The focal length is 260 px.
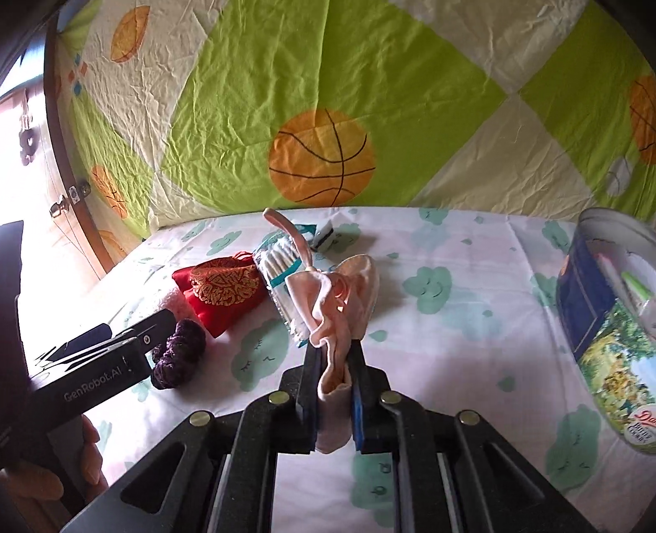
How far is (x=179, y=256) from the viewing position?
369 mm

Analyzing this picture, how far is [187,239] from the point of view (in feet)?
1.398

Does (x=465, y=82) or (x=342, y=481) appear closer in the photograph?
(x=342, y=481)

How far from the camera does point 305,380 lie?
0.085 meters

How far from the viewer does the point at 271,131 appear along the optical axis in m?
0.299

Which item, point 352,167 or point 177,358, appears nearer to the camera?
point 177,358

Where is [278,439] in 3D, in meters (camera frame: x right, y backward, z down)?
(-0.015, -0.064, 0.052)

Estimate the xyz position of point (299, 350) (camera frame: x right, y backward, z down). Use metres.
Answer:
(-0.022, -0.185, 0.063)

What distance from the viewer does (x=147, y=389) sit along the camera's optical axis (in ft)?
0.550

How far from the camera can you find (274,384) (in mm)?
163

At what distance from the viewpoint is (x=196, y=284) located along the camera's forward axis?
21.1cm

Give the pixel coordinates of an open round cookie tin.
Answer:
(612, 319)

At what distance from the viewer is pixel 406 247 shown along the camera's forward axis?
0.899 feet

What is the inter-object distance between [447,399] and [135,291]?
410 millimetres

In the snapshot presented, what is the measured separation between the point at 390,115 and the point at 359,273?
223 millimetres

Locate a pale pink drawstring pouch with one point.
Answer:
(344, 294)

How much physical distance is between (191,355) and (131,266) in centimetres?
36.2

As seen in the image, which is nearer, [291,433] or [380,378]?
[291,433]

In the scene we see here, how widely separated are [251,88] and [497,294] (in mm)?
359
